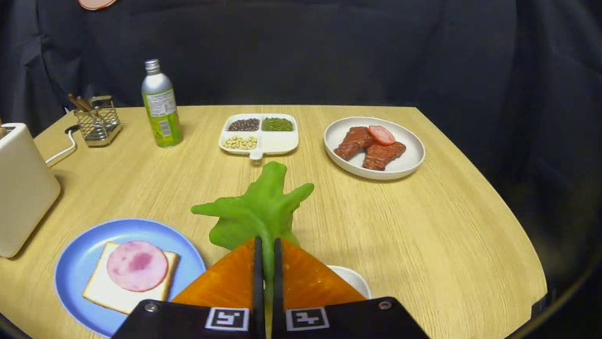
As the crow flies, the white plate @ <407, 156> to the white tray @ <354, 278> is 0.306 metres.
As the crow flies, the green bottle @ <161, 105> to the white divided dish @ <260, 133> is 0.210 metres.
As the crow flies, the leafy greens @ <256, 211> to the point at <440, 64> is 0.741 metres.
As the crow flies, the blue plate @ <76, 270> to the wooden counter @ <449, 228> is 0.507 metres.
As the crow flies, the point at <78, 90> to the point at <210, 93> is 0.697 metres.
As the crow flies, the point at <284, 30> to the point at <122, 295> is 0.714 metres.
